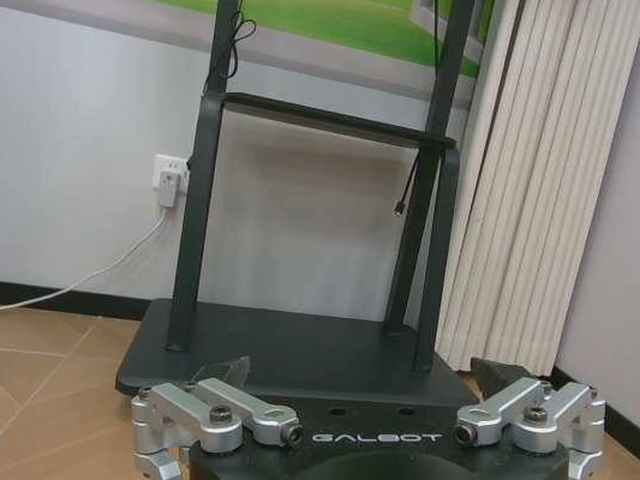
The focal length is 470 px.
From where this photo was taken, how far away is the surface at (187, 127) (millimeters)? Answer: 1172
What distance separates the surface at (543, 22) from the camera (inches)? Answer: 43.2
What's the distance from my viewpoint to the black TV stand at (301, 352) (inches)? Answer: 40.4
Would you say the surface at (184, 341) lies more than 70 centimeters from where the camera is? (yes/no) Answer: Yes
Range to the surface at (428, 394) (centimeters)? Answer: 92.4
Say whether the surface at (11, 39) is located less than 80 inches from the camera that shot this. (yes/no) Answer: Yes
